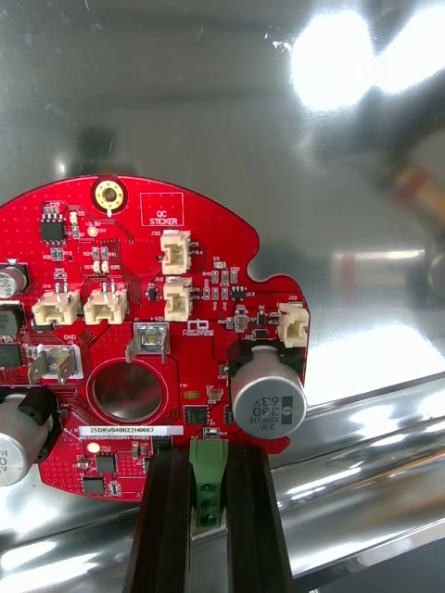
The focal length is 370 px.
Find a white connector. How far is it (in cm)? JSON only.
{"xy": [176, 247], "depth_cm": 9.1}
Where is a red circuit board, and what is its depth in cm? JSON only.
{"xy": [197, 359], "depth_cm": 10.1}
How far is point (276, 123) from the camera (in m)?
0.112
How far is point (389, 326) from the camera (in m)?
0.148
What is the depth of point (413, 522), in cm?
14.8
